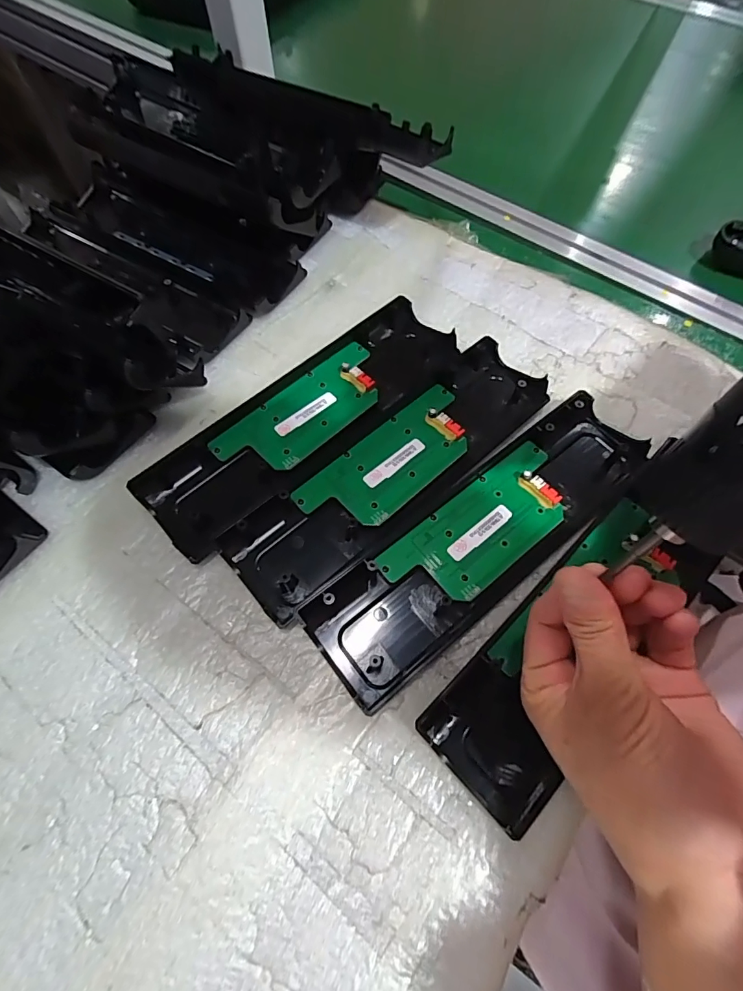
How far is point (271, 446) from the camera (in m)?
0.303
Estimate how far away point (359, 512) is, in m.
0.285
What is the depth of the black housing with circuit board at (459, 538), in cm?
27.2
